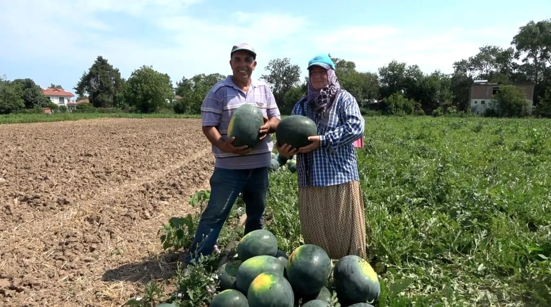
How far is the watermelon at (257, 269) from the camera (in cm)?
274.8
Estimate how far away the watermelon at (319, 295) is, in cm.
280.7
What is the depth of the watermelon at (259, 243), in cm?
305.9
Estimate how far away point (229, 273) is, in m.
3.016
